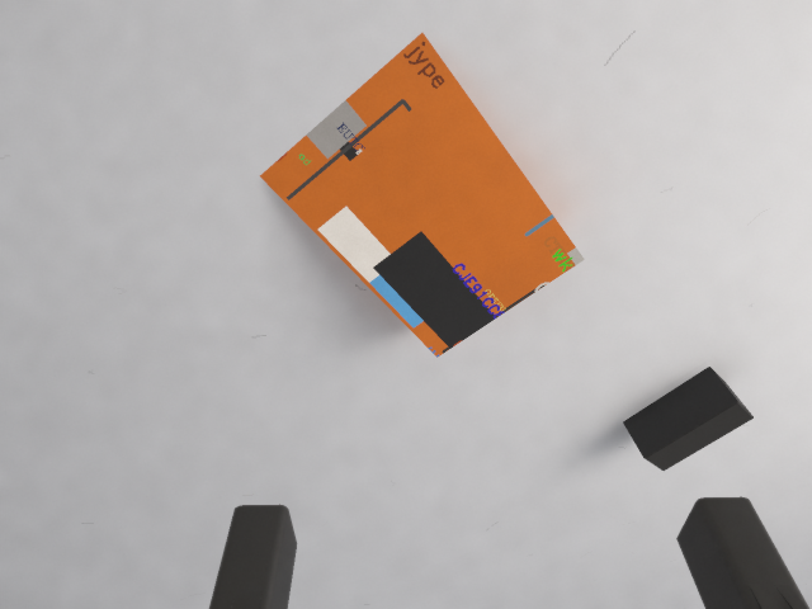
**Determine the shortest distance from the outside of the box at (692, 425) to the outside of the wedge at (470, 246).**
Around 0.16 meters

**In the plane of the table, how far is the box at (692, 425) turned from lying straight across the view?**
Around 44 degrees

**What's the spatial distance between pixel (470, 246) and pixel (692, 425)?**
Around 0.20 meters

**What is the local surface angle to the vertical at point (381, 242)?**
Around 78 degrees

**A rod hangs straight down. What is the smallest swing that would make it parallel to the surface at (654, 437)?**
Around 0 degrees

